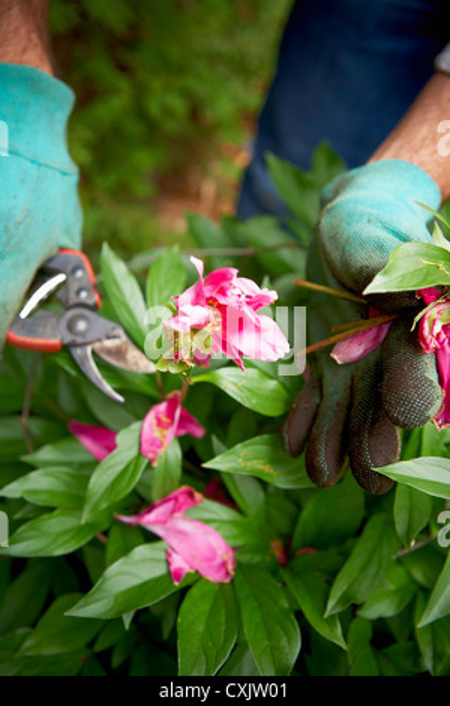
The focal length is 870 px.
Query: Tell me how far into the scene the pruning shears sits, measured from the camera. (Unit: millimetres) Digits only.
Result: 610
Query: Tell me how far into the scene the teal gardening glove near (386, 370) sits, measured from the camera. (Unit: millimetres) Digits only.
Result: 514
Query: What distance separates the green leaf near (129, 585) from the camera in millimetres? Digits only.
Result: 570
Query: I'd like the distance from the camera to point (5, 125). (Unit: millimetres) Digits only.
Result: 592
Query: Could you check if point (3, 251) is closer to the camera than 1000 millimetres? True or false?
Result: True
